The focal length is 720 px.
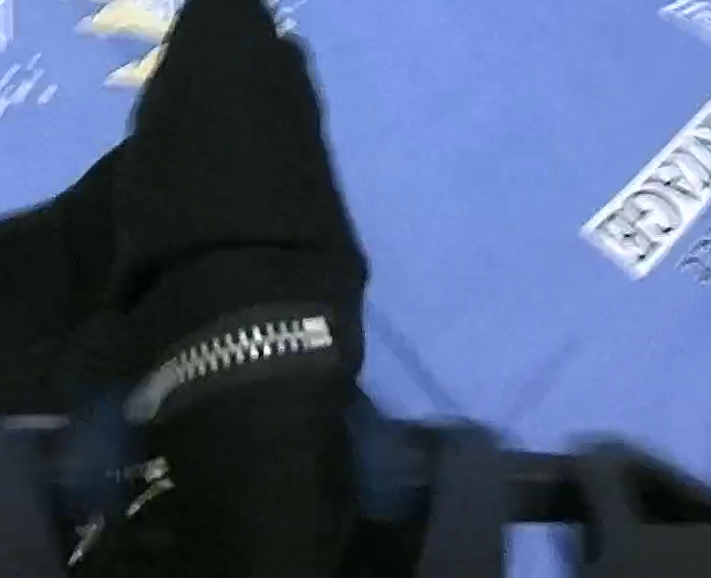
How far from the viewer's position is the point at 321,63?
1.080 feet

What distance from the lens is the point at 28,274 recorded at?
0.24m

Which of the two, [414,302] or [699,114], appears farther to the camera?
[699,114]

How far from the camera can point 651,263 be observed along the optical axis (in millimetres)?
311

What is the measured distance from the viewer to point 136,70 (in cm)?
31.1

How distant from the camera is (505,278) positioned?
29.1 centimetres

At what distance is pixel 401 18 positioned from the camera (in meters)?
0.35

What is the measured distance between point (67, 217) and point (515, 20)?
25.9 cm

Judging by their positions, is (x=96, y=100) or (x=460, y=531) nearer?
(x=460, y=531)

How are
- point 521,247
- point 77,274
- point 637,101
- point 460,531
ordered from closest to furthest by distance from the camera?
point 460,531 < point 77,274 < point 521,247 < point 637,101

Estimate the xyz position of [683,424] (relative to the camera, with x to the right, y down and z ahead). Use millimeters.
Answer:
(139, 58, 277)

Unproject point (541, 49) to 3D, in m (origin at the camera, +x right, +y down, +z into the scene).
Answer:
(0.103, -0.124, 0.362)

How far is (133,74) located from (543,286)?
0.20m

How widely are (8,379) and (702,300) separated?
0.29m

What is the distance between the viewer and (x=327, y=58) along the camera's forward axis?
1.084 ft

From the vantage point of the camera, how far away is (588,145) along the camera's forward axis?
336 millimetres

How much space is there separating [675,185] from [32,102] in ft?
1.03

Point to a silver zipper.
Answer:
(250, 341)
